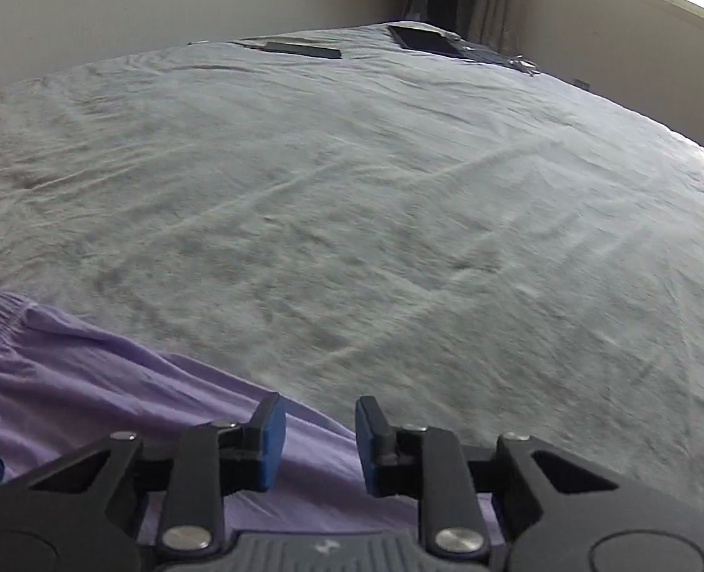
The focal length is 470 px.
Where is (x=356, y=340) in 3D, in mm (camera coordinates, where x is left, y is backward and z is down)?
(-2, -251, 29)

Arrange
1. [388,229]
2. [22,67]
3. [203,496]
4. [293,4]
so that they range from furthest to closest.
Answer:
[293,4] > [22,67] > [388,229] > [203,496]

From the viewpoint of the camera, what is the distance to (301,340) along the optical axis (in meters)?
0.25

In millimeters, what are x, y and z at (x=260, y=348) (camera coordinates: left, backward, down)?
(47, -237, 33)

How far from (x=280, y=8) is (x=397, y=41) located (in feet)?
2.63

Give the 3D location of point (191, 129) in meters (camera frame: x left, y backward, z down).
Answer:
(0.173, -0.467, -0.172)

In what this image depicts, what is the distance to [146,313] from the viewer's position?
0.808 feet

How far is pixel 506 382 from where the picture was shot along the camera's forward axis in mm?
243

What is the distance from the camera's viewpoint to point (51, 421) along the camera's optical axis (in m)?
0.17

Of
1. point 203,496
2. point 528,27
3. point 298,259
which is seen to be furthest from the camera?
point 528,27

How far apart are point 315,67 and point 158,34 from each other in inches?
36.73

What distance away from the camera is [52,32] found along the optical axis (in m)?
1.03

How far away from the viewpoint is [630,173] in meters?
0.59

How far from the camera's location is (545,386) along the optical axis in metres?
0.24

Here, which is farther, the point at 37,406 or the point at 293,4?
the point at 293,4

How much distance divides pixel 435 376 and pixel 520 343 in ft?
0.22

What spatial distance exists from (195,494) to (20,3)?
1499 mm

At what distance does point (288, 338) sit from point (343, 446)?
7.6cm

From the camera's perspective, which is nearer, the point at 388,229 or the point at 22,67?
the point at 388,229

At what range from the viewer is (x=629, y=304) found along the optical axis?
319mm

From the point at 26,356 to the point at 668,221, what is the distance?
0.63 metres

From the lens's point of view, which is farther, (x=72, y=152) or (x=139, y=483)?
(x=72, y=152)

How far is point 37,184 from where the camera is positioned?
34.8 cm
